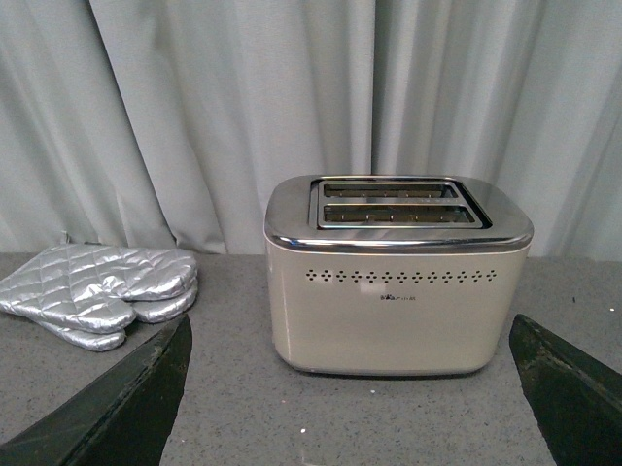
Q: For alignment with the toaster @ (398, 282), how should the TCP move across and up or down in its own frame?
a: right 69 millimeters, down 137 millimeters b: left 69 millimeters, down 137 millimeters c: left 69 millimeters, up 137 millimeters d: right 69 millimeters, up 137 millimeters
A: a
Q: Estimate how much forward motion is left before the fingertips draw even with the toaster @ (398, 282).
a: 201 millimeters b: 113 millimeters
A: a
